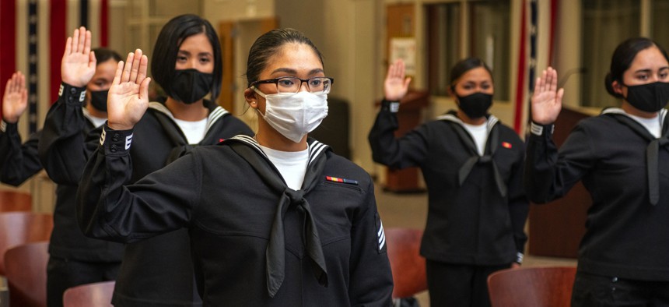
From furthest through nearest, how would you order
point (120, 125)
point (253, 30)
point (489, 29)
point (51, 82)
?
point (253, 30), point (489, 29), point (51, 82), point (120, 125)

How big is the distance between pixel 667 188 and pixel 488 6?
7.67 m

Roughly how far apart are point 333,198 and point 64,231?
6.10 feet

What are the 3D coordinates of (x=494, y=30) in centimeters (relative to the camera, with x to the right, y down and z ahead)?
(188, -144, 1059)

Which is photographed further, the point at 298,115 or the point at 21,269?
the point at 21,269

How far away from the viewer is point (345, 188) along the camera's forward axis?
2.22m

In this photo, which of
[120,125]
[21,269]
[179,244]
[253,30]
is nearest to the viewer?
[120,125]

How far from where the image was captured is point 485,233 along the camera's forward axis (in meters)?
3.98

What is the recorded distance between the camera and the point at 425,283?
415 centimetres

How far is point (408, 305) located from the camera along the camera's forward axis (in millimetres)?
4262

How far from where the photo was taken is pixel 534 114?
3182mm

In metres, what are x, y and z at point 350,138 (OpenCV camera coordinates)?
(0.23, -0.21, 12.69)

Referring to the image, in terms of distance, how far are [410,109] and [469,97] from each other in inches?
269

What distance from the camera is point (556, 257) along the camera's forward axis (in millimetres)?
7391

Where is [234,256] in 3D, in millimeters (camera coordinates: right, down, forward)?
(-232, 239, 2086)

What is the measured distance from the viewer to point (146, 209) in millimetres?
2062

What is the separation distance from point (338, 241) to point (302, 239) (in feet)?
0.30

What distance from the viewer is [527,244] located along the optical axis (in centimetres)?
766

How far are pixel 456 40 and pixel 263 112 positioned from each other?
9.28m

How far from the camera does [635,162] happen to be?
3215 millimetres

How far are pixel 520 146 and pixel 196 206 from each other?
7.95ft

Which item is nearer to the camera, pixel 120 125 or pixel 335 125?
pixel 120 125

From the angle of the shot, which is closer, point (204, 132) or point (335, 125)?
point (204, 132)
